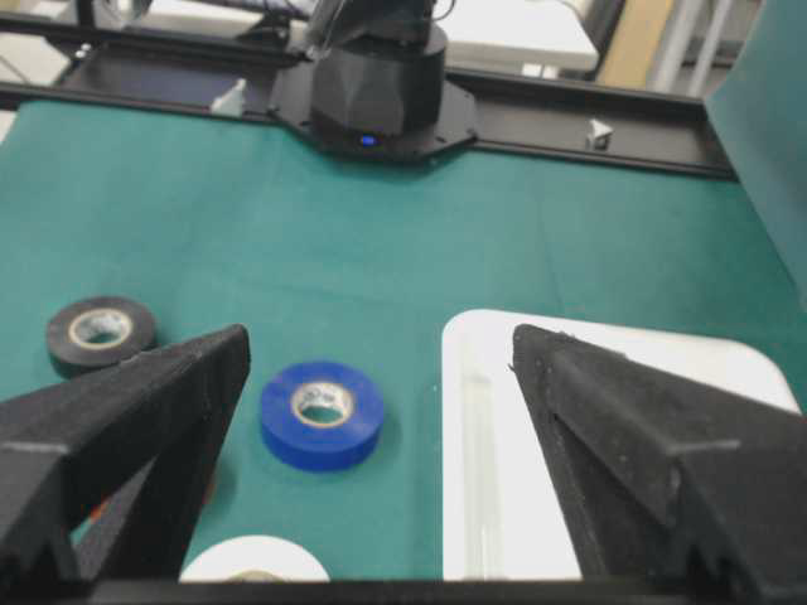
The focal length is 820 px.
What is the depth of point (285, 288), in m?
0.582
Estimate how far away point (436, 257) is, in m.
0.636
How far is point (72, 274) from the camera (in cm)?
56.2
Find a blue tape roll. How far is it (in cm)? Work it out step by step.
Pixel: (307, 444)
Edge pixels: (261, 416), (382, 416)
Size in the image = 382 - 261 = 121 px
Real size ≈ 6.9 cm
Distance = focal length × real size / size in the image = 820 × 6.9 / 121 = 46.8 cm
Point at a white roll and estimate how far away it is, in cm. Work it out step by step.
Pixel: (247, 557)
Edge pixels: (196, 558), (315, 558)
Size in the image = 315 - 196 = 119 px
Real size ≈ 5.7 cm
Distance = focal length × real size / size in the image = 820 × 5.7 / 119 = 39.3 cm
